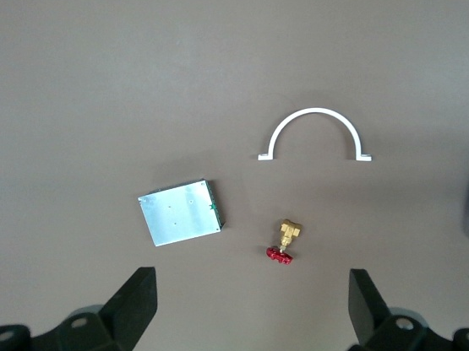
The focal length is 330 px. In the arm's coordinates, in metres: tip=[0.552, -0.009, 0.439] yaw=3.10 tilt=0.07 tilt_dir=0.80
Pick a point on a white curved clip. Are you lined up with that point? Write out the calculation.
White curved clip: at (264, 157)
Where the gripper would land: (279, 163)
Gap right in the image ≈ -0.026 m
Gap up in the image ≈ 0.014 m
Image right, in the arm's axes = (cos(yaw), sin(yaw)) = (cos(3.10), sin(3.10)) = (-0.999, 0.042)
Image up, in the arm's axes = (-sin(yaw), cos(yaw)) = (-0.042, -0.999)
Move = gap right · image right + gap up · image up = -0.026 · (-0.999, 0.042) + 0.014 · (-0.042, -0.999) = (0.025, -0.015) m
Target = tip + move = (0.552, -0.009) + (0.025, -0.015) = (0.577, -0.024) m
Length of the move = √(0.025² + (-0.015)²) = 0.029 m
Lined up (within 0.02 m)? 0.029 ≥ 0.02, so no
